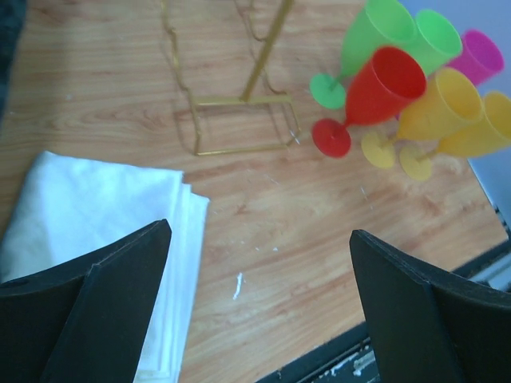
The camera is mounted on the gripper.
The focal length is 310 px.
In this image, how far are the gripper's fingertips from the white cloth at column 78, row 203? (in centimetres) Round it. 29 cm.
